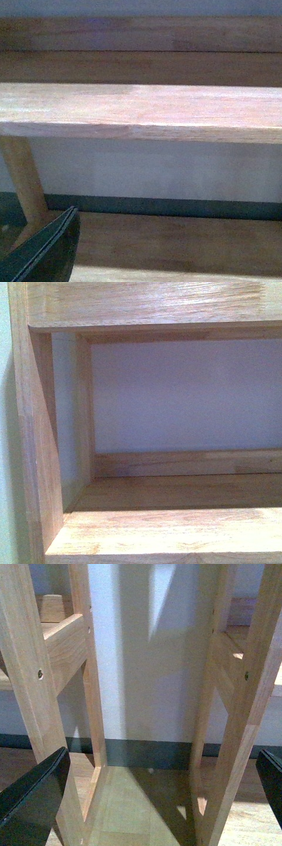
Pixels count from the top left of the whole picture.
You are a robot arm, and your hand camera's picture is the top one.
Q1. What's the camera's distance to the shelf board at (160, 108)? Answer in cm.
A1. That's 31.4 cm.

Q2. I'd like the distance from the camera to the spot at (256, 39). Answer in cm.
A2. I'd say 49.4 cm.

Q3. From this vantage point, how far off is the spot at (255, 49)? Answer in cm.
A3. I'd say 50.3 cm.

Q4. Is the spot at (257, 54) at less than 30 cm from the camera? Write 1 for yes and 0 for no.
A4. 0

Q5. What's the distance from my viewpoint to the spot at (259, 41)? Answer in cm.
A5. The depth is 49.5 cm.

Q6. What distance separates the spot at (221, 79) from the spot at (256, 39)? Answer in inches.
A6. About 6.5 in, straight-line.

